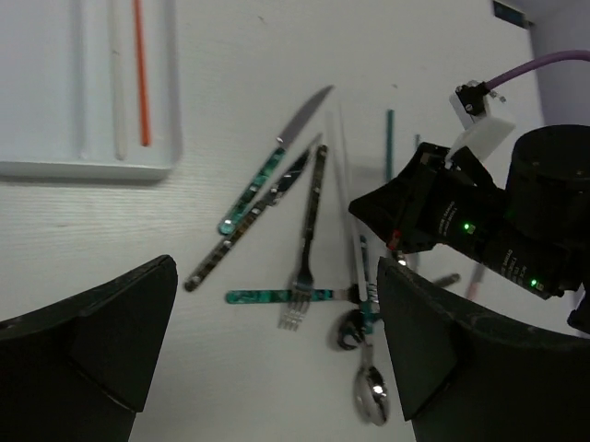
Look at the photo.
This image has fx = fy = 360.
the surface at (321, 117) → the surface at (289, 358) length ... 279 mm
the surface at (348, 337) → the surface at (32, 257) length ... 307 mm
the surface at (321, 117) depth ... 436 mm
